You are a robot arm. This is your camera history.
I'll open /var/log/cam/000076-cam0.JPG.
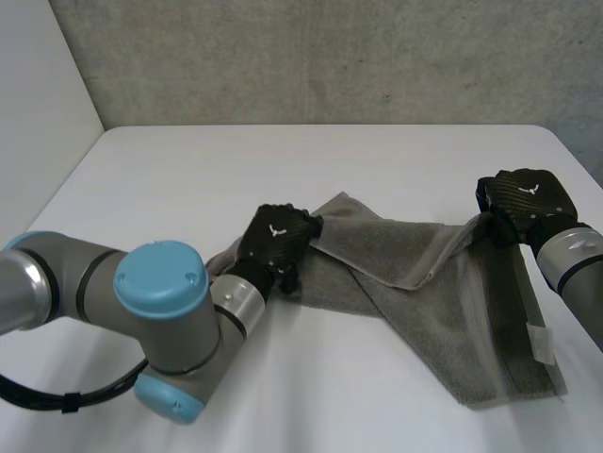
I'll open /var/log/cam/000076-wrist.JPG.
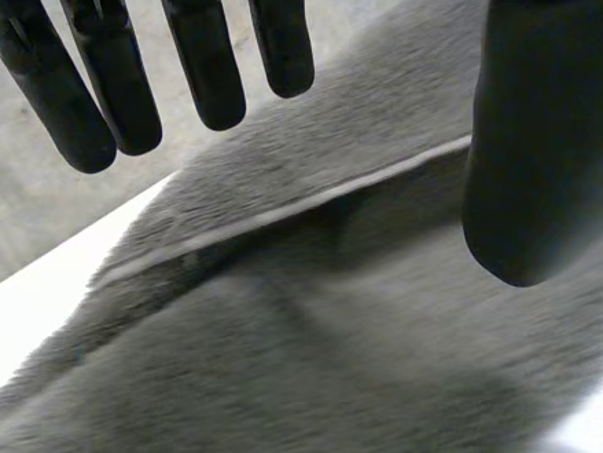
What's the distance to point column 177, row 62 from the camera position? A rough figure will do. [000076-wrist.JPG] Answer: Around 0.71 m.
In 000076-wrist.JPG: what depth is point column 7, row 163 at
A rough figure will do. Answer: Around 0.58 m.
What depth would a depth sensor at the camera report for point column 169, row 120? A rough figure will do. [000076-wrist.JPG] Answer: Around 0.70 m.
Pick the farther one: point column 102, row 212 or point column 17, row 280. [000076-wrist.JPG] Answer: Point column 102, row 212.
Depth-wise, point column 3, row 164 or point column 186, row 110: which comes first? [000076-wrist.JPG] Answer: Point column 3, row 164.
